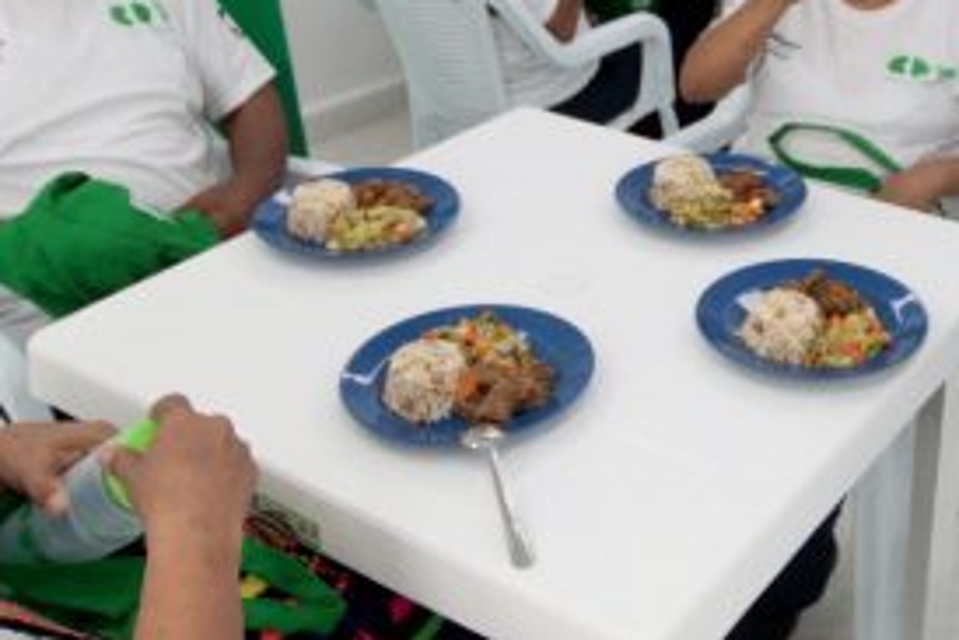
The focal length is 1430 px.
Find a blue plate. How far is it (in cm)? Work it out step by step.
Location: (453, 428)
Opposite edges: (337, 393), (593, 354)
Apparent size = √((593 - 337)² + (393 - 354)²) = 259 px
Real size ≈ 22.1 cm
Distance from the camera = focal length · real size / apparent size = 1430 · 22.1 / 259 = 122.0 cm
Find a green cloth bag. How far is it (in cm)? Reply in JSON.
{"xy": [85, 243], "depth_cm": 146.2}
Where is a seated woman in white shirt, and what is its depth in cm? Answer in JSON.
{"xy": [869, 89], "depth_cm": 183.6}
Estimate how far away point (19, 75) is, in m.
1.76
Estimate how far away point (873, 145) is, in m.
1.83
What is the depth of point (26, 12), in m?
1.77
